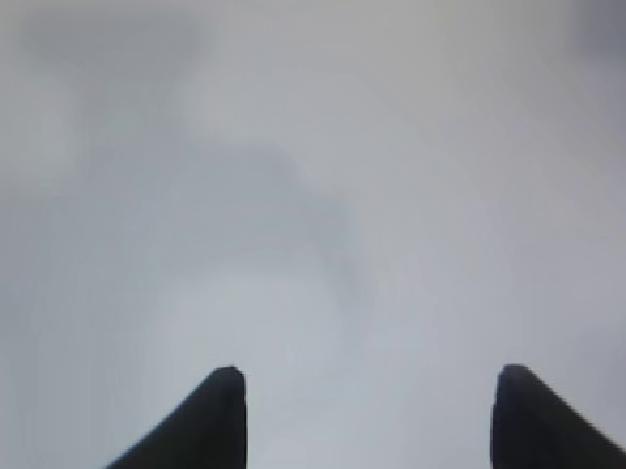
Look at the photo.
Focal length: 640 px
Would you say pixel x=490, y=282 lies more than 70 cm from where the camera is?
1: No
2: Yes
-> 1
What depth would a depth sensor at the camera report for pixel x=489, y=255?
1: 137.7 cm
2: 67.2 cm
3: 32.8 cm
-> 3
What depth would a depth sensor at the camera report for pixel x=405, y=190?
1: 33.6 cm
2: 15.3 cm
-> 1
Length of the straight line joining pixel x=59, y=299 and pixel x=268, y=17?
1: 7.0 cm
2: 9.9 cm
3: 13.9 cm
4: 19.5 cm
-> 4
